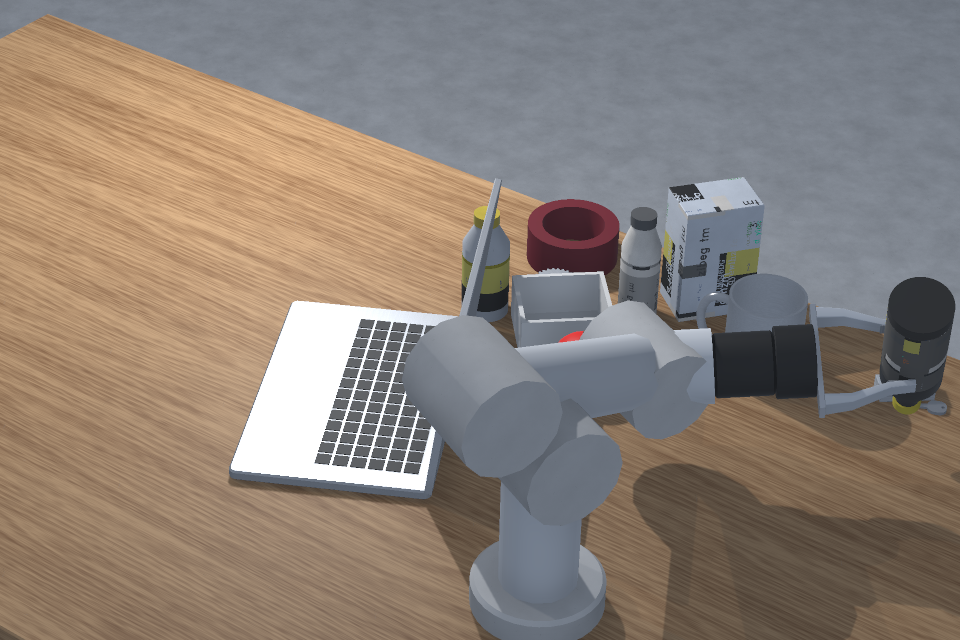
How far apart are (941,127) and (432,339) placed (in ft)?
8.49

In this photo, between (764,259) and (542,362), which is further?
(764,259)

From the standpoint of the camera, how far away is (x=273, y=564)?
81.58 inches

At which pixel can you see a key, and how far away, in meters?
[935,407], 2.293 meters

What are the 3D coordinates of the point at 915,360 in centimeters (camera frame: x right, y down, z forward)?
(43.5, 4.0, 207.3)

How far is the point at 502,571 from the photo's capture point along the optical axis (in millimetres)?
1990

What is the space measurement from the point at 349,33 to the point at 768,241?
1138 millimetres

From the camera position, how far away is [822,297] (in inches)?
145.84

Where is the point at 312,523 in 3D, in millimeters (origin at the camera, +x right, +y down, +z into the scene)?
(-171, 208, 2123)

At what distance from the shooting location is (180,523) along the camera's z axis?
212.0cm

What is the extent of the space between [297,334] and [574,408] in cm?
56.0

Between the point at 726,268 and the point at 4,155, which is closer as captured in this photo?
the point at 726,268

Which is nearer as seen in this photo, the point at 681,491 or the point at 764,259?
the point at 681,491

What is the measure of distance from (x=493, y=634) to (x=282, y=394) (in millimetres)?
429

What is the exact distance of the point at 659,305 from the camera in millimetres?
2449

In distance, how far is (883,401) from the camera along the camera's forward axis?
2.30 meters

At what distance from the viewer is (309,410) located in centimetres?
225.5

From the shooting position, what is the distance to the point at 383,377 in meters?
2.30
